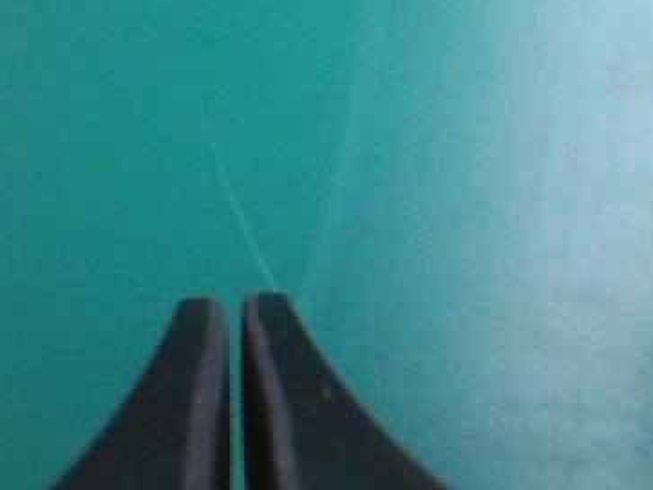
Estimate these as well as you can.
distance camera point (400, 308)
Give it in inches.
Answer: 12 in
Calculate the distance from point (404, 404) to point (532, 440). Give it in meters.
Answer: 0.04 m
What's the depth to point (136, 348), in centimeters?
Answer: 32 cm
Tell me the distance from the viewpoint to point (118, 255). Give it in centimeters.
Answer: 33 cm
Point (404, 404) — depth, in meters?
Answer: 0.30 m
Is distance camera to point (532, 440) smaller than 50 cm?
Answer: yes
